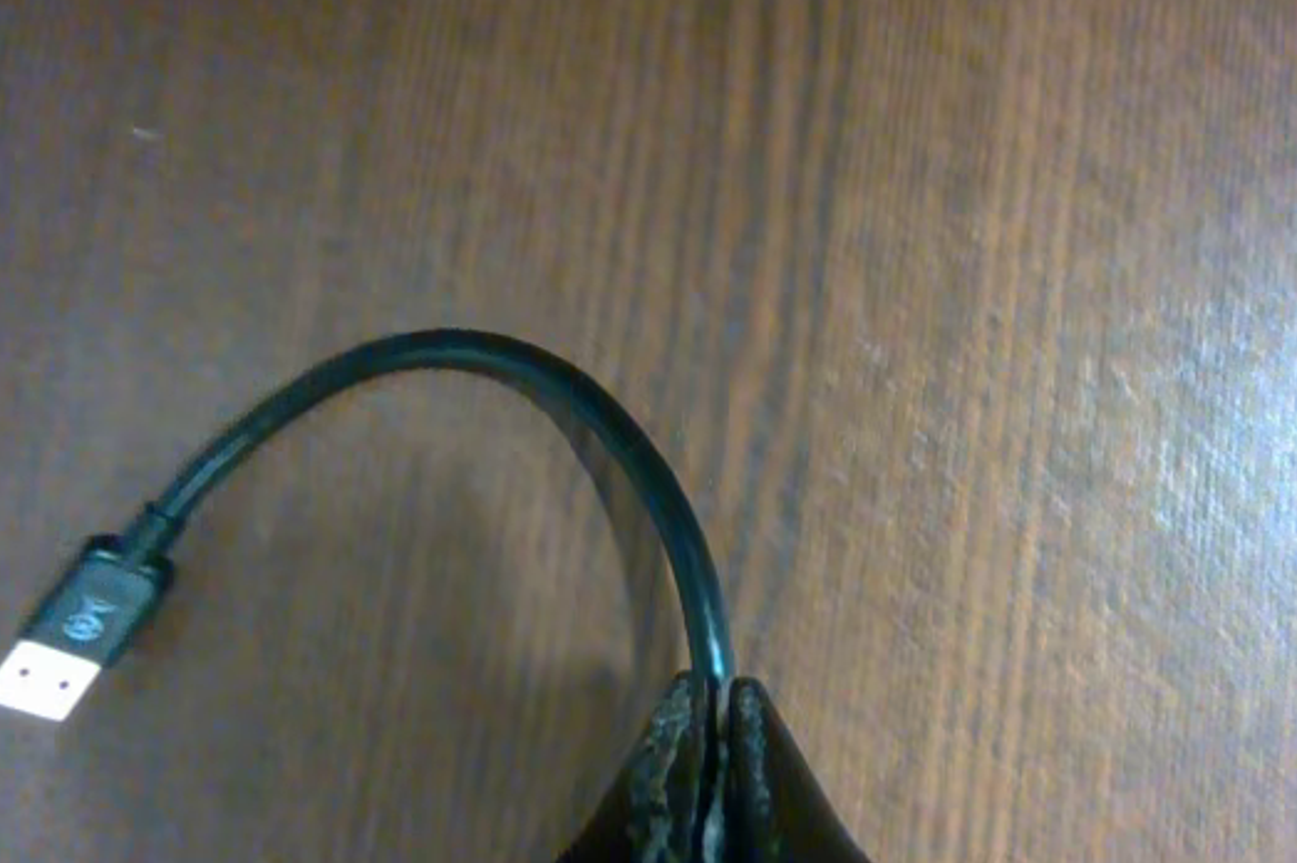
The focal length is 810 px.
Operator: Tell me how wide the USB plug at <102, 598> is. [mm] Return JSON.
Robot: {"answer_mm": 16}
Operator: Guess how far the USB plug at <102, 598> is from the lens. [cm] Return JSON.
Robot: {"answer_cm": 14.3}
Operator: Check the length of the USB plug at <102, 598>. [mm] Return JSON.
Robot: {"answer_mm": 33}
